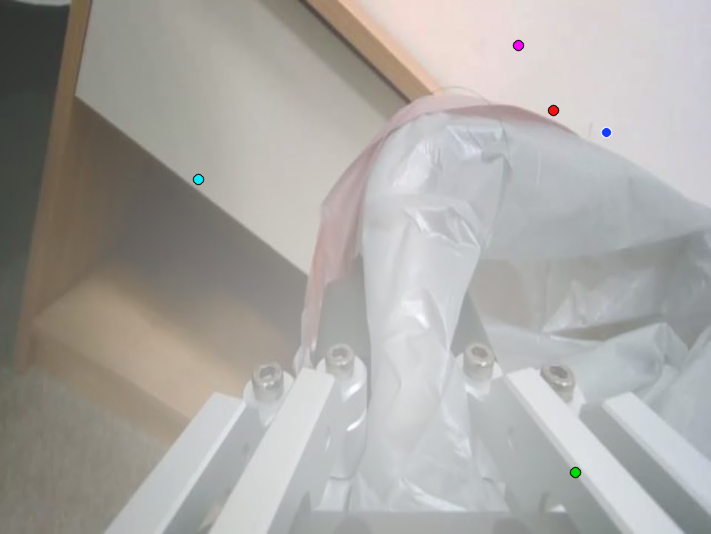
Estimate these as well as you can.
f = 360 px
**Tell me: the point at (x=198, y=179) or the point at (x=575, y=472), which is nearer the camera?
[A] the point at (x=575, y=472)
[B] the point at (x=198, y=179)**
A

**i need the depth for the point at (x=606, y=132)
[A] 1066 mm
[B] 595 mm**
B

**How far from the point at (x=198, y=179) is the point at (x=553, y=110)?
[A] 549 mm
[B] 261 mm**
A

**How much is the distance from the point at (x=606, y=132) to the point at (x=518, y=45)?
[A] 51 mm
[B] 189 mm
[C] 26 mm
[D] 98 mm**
B

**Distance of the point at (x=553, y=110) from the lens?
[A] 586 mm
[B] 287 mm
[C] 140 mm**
A

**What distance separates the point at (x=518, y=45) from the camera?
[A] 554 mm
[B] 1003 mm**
A

